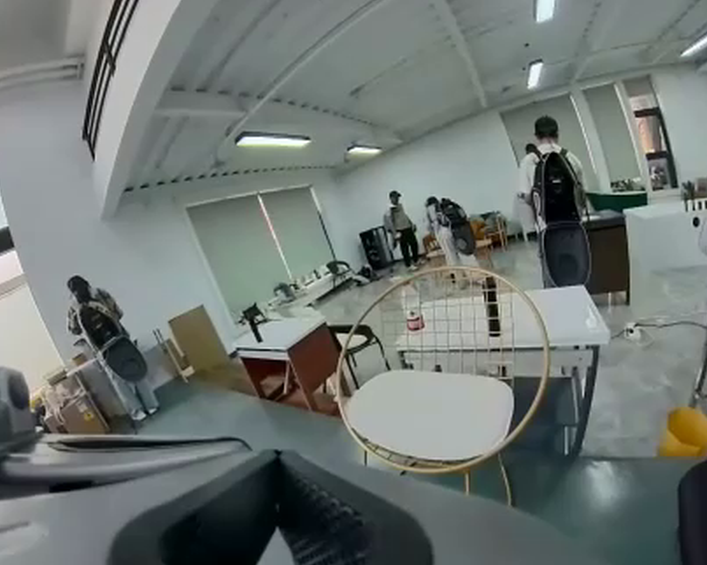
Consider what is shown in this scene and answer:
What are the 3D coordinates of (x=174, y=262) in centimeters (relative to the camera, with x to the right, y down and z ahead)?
(-236.8, -34.8, 304.5)

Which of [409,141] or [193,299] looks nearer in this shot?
[193,299]

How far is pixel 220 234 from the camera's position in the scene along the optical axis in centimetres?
377.3

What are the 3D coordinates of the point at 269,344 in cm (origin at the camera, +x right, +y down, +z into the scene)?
(-46.8, 35.0, 141.1)

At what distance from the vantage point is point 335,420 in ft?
4.356

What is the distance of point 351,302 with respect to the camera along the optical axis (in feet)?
15.150

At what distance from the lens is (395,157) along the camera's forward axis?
542.4 cm

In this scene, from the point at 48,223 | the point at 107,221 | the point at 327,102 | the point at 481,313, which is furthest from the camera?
the point at 327,102

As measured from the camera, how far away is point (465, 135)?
15.516 ft

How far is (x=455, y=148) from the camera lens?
4.891 meters

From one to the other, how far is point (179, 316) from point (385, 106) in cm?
427.0

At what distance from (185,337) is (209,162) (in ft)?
8.034

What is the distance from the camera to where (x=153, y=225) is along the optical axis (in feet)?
9.434

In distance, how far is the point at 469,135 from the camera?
4710mm

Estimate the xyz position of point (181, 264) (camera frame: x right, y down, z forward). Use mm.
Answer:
(-2309, -323, 3126)

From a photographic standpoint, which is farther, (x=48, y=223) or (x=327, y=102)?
(x=327, y=102)

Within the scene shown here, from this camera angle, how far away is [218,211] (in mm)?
3810

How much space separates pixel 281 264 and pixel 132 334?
2832 mm

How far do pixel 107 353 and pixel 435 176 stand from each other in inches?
226.48

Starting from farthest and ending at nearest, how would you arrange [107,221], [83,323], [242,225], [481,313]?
[242,225] > [107,221] > [83,323] > [481,313]

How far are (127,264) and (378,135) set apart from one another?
449.5cm

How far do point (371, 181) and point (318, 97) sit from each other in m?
2.936
